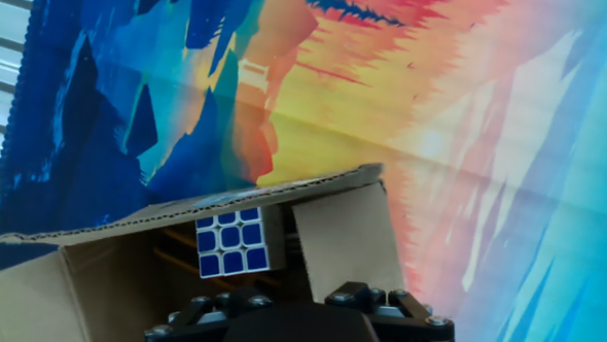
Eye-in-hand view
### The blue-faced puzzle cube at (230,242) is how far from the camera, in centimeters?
Around 35.2 centimeters.

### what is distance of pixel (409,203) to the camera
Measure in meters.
The camera is 0.417 meters from pixel (409,203).

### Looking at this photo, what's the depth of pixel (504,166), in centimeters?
That's 40.8 centimeters.

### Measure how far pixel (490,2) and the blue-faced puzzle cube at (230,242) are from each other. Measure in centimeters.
29.3 centimeters

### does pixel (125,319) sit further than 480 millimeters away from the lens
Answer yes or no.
no

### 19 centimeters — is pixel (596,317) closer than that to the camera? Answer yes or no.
no

